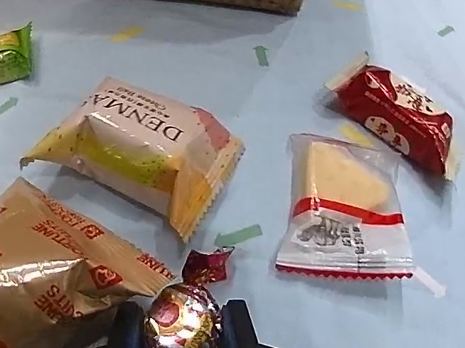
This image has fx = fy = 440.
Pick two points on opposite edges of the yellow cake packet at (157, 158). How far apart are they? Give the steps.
Physical span ≈ 5.3 cm
Opposite edges: (71, 116), (222, 189)
Apparent span = √((222 - 71)² + (189 - 116)²) = 168 px
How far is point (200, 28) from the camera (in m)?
0.19
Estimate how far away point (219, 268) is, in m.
0.13
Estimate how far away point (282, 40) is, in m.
0.19
